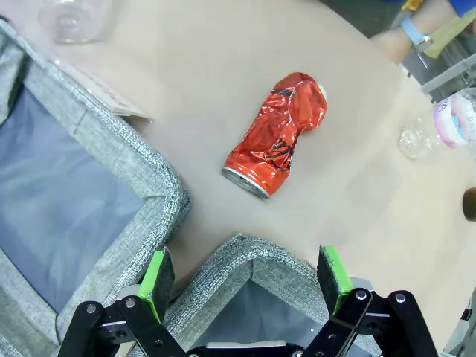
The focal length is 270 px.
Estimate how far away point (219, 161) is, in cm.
26.3
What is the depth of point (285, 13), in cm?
30.3
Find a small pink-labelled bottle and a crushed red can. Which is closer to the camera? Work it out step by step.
Small pink-labelled bottle: pixel (457, 119), depth ≈ 20.2 cm
Crushed red can: pixel (277, 134), depth ≈ 23.2 cm
Compare the depths: 20.2 < 23.2
Closer: small pink-labelled bottle
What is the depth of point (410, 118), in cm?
31.1
